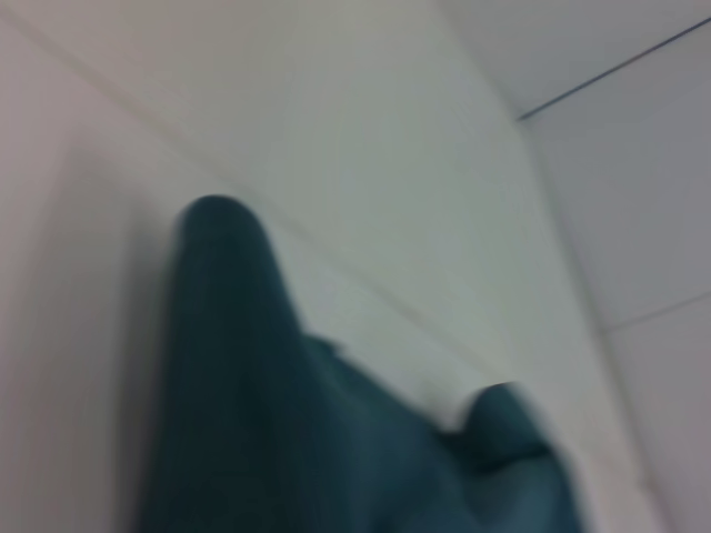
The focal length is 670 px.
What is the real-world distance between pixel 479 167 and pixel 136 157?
0.53 meters

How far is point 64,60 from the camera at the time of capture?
264mm

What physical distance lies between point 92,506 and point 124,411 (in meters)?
0.03

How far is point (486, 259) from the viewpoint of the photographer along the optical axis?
2.050 feet

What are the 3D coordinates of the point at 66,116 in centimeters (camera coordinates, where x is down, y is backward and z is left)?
(-5.7, -25.2, 10.4)

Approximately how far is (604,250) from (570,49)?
299 mm

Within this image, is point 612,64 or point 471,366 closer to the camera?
point 471,366

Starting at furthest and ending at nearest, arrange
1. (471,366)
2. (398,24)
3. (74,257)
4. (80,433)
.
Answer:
(398,24), (471,366), (74,257), (80,433)

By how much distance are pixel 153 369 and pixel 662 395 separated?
0.70 m

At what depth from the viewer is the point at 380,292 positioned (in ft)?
1.34

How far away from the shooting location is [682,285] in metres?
0.82

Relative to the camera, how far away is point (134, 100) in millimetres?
290

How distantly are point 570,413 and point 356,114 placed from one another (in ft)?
1.13

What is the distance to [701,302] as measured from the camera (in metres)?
0.80

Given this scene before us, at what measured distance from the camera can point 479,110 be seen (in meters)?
0.87

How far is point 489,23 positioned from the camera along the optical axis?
933mm

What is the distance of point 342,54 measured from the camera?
0.53 meters

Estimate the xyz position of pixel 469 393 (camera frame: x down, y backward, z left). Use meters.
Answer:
(0.082, -0.455, -0.081)

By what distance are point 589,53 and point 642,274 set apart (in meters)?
0.34

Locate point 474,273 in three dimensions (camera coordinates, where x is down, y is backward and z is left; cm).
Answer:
(0.2, -57.8, -10.8)

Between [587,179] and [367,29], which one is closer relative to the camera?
[367,29]

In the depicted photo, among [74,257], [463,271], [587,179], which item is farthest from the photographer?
[587,179]
